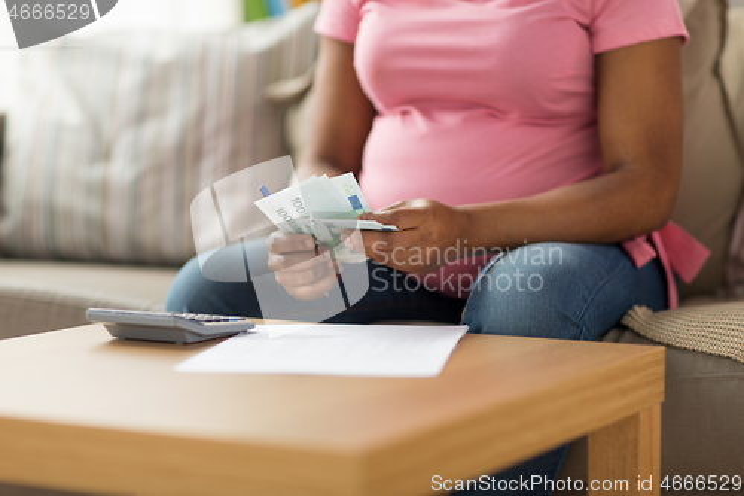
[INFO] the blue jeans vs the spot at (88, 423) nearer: spot at (88, 423)
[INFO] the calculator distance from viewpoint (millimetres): 1013
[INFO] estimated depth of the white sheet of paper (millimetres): 957
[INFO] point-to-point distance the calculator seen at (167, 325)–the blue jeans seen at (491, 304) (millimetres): 347
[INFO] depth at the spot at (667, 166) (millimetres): 1271
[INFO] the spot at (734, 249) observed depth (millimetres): 1500
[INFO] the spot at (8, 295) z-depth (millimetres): 1553
